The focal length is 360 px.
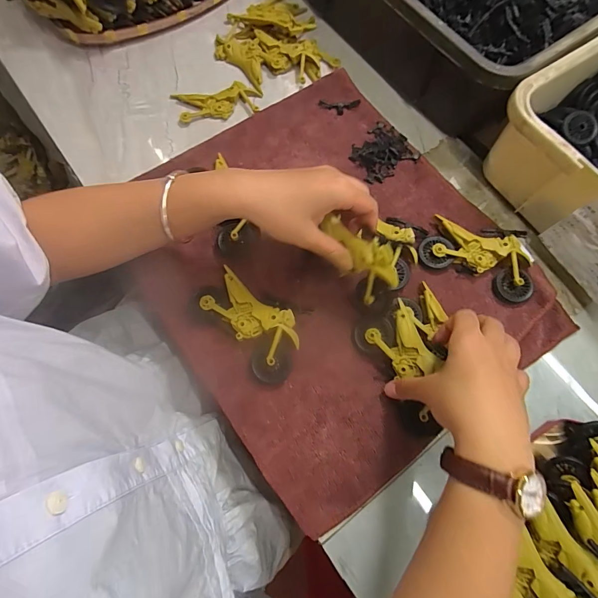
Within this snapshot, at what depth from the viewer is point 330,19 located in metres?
0.483

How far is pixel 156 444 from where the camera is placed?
0.308 metres

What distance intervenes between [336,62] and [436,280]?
30.8 centimetres

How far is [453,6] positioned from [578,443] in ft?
1.588

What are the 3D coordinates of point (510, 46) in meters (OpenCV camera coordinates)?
(0.237, -0.283, 0.408)

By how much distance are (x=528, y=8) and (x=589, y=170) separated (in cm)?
22.8

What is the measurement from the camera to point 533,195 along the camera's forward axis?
1.211 feet

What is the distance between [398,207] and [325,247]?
144 mm

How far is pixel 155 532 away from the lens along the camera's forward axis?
23.6 cm

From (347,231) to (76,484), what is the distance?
0.879 feet

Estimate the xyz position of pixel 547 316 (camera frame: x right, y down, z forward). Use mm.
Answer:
(248, 18, 362)

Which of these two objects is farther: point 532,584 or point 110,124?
point 110,124

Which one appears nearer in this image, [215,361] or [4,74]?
[215,361]

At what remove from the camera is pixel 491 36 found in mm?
415

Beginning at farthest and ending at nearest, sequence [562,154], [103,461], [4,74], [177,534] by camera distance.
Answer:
[4,74] → [562,154] → [177,534] → [103,461]

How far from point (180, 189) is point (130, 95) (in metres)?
0.257

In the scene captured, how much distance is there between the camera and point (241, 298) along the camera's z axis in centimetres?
34.7

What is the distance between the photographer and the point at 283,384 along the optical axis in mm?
339

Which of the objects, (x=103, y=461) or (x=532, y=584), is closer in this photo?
(x=103, y=461)

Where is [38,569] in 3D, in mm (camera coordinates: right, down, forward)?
(-119, 123, 165)

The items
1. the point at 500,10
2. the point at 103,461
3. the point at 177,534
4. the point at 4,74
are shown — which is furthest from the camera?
the point at 4,74

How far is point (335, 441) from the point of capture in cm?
32.3

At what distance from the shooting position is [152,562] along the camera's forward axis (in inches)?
8.50
